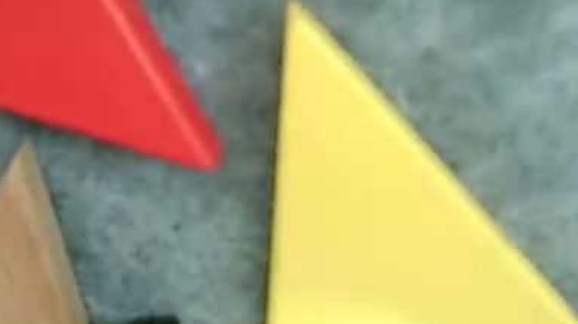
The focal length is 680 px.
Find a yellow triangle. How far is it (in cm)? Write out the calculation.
Position in the image: (410, 321)
Opposite edges: (272, 262), (543, 279)
Size in the image = √((543 - 272)² + (279 - 262)²) = 272 px
Actual size ≈ 3.9 cm
Depth = focal length · actual size / size in the image = 680 · 3.9 / 272 = 9.8 cm
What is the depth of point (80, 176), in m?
0.101
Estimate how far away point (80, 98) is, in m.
0.084
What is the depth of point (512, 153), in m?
0.095
